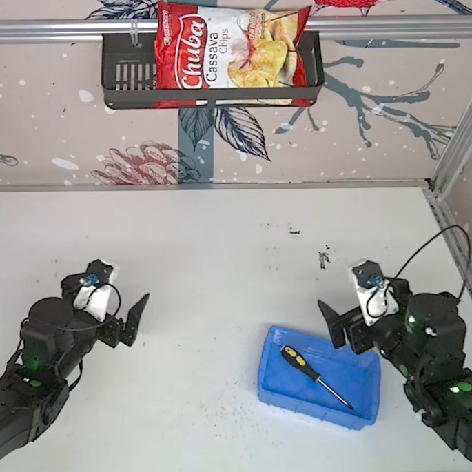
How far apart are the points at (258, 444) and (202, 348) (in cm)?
19.7
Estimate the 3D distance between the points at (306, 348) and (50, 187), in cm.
73.2
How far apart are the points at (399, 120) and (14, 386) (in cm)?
98.4
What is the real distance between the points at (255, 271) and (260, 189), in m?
0.27
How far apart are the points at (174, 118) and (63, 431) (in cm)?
68.3
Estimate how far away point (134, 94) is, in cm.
94.2
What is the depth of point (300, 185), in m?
1.27
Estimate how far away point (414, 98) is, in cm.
108.9
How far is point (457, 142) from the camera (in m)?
1.16
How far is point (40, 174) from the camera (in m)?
1.26
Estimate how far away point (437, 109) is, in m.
1.10
